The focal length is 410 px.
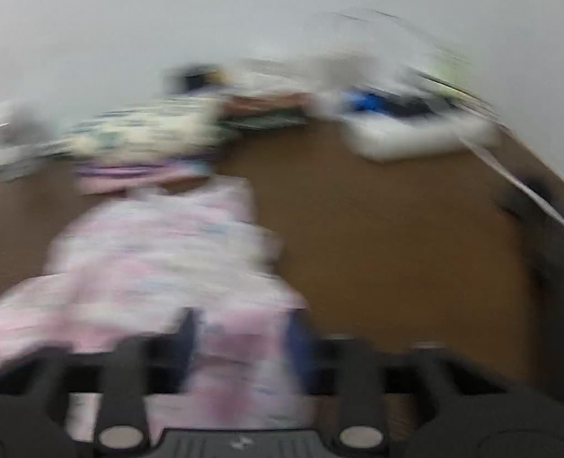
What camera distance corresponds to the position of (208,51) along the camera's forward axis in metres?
0.565

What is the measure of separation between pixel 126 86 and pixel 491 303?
1.965 ft

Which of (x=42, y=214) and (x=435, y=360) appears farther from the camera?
(x=42, y=214)

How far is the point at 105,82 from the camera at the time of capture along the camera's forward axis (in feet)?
1.949

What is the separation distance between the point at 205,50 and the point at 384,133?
0.324 metres

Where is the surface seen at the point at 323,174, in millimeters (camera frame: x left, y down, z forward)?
(-40, -52, 392)

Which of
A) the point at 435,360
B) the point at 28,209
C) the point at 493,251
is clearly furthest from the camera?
the point at 28,209

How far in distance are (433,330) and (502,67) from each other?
506 millimetres

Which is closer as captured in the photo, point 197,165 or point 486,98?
point 197,165

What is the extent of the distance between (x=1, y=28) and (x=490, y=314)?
798mm

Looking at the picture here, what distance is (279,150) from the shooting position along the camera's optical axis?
1.503 ft

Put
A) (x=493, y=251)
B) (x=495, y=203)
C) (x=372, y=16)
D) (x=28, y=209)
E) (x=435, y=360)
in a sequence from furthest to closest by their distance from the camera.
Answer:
(x=372, y=16) → (x=28, y=209) → (x=495, y=203) → (x=493, y=251) → (x=435, y=360)

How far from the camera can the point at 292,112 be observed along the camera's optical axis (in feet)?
1.645

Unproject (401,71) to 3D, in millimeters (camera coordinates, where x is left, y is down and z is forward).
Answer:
(-180, -230, 557)

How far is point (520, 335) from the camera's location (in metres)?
0.198

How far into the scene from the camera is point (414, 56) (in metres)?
0.543

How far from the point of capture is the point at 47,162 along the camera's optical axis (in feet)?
1.941

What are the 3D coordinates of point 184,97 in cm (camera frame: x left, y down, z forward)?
(13.1, -18.1, 53.2)

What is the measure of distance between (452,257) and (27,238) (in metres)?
0.404

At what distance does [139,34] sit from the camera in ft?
1.812

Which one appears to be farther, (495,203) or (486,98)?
(486,98)

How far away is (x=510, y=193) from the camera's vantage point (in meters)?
0.307

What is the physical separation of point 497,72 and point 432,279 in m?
0.459
